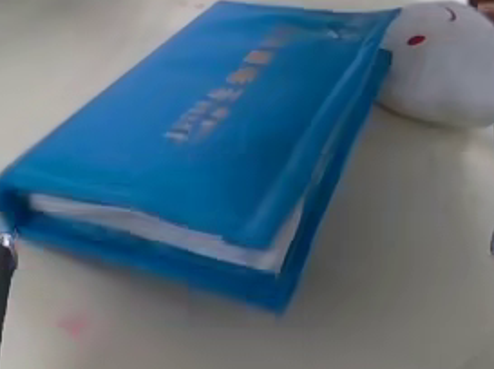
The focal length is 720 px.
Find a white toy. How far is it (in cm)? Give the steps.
Position in the image: (455, 75)
Endpoints: (448, 124), (456, 3)
Size in the image = √((456 − 448)² + (124 − 3)²) = 121 px
Actual size ≈ 5.2 cm
Depth = focal length × actual size ÷ size in the image = 720 × 5.2 ÷ 121 = 30.9 cm
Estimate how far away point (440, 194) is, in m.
0.273
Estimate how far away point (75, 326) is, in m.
0.188
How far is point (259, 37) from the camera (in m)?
0.291
